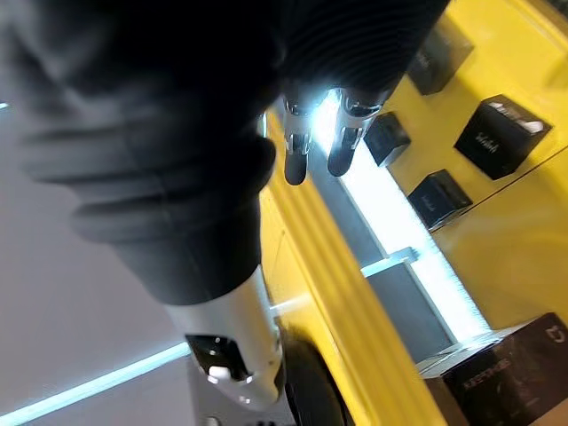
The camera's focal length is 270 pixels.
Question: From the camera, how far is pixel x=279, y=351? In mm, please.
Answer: 116

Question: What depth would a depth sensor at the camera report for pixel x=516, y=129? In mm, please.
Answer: 406

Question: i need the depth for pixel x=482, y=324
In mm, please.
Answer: 620

